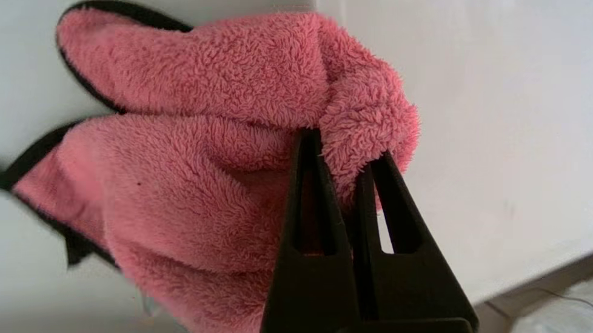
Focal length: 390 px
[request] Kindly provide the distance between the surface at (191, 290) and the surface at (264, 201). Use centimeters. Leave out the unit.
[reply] 4.1
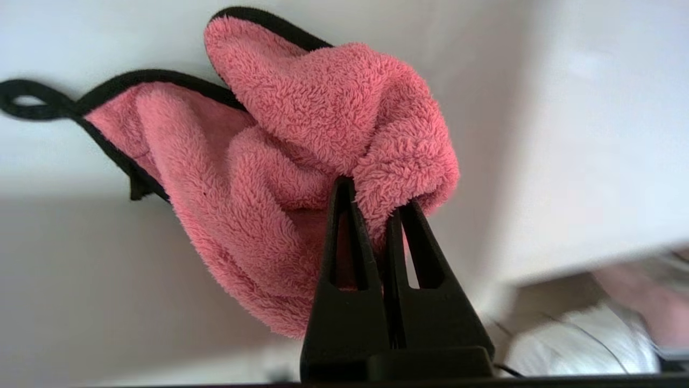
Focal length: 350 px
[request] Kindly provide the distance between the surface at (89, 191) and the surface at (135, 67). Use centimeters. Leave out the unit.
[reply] 8.0
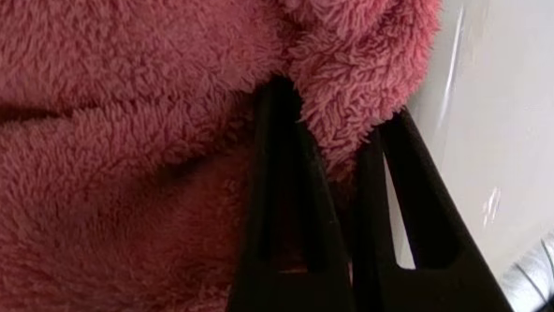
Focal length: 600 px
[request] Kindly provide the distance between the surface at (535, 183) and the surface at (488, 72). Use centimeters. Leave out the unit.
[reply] 12.3
